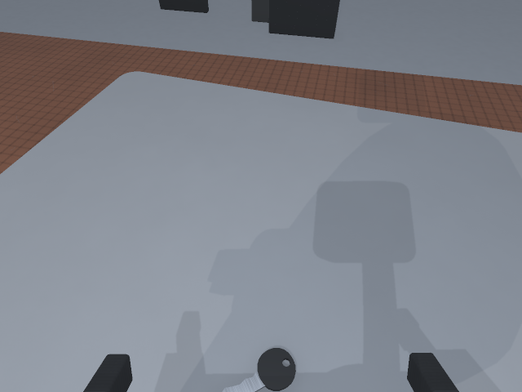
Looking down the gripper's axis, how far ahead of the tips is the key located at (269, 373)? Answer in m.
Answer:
0.035
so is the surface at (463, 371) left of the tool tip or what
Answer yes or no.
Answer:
No
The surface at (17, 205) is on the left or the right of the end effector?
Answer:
left
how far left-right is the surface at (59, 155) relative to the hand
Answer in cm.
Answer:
17.5 to the left
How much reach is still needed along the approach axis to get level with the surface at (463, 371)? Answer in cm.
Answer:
3.9
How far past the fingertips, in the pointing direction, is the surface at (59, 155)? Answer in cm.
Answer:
17.5
